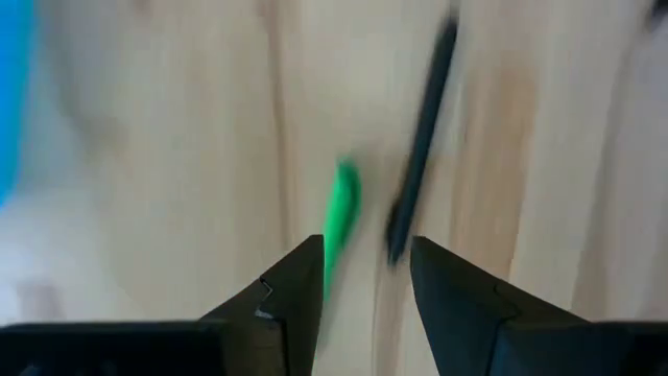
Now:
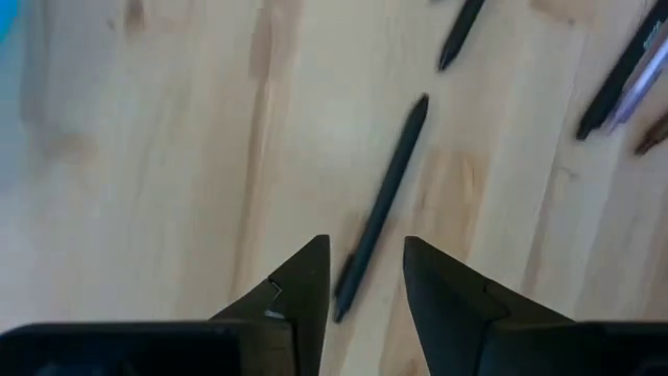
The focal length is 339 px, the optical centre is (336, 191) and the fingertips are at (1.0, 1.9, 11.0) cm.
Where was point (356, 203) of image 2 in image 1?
[393, 143]
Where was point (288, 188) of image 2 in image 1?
[319, 138]
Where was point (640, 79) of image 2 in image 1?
out of view
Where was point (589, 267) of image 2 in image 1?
out of view
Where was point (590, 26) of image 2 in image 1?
out of view
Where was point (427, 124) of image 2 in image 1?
[459, 47]
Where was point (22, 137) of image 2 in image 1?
[61, 130]
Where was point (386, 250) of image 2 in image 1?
[434, 187]
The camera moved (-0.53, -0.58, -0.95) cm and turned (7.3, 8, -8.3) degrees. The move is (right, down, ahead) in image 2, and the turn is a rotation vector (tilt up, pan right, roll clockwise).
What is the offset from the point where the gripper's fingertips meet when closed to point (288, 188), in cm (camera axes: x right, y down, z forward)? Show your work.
Match in image 1: (319, 138)
Lens distortion: small
With the camera's turn undone = (319, 138) rotated by (-7.3, -8, 8.3) degrees = (276, 176)
Parallax in x = 276 − 288 = -12 px
Pixels from centre = 276 − 336 = -60 px
Depth = (focal length × move right − pixels from centre × move ahead) ÷ parallax = (339 × (-0.53) − (-60) × (-0.95)) ÷ (-12) = (-179.67 − 57) ÷ (-12) = -236.67 ÷ (-12) = 19.7 cm
Right of the camera = (x − centre x) × depth ÷ focal length = (288 − 336) × 19.7 ÷ 339 = -2.8 cm
Down from the camera = (y − centre y) × depth ÷ focal length = (188 − 191) × 19.7 ÷ 339 = -0.2 cm
From the fingertips = (right, down, depth) − fingertips = (-2.8, -0.2, 19.7) − (1.0, 1.9, 11.0) = (-3.8, -2.1, 8.7) cm
Between the fingers? no
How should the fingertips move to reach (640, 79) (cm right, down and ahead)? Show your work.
Match in image 1: out of view, so can't triangulate
Depth by eye ≈ 21.8 cm
Right of the camera ≈ 19.8 cm
Down from the camera ≈ -7.3 cm
From the fingertips = (right, down, depth) − fingertips = (19.8, -7.3, 21.8) − (1.0, 1.9, 11.0) = (18.8, -9.2, 10.8) cm
Between the fingers? no
